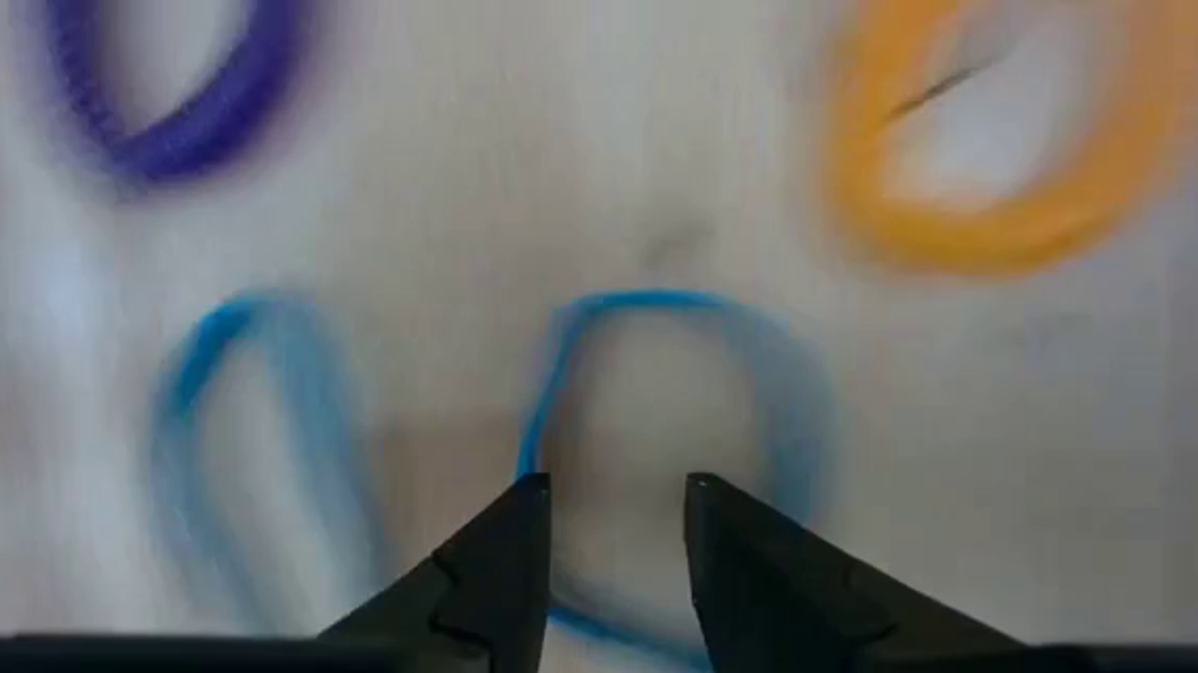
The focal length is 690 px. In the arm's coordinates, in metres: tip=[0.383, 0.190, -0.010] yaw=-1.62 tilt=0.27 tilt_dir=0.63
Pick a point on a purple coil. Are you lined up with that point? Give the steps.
Purple coil: at (203, 133)
Going straight down, the gripper lands at: (620, 500)
Error right in the picture: about -0.065 m
Error up in the picture: about 0.058 m
Picture right, in the arm's axes = (cos(yaw), sin(yaw)) = (cos(-1.62), sin(-1.62)) = (-0.049, -0.999)
Picture up, in the arm's axes = (-sin(yaw), cos(yaw)) = (0.999, -0.049)
Move = error right * picture right + error up * picture up = -0.065 * (-0.049, -0.999) + 0.058 * (0.999, -0.049) = (0.061, 0.062) m
New position = tip + move = (0.383, 0.190) + (0.061, 0.062) = (0.444, 0.252) m
Distance to move = sqrt(0.061^2 + 0.062^2) = 0.087 m
Lined up (within 0.02 m)? 0.087 >= 0.02, so no
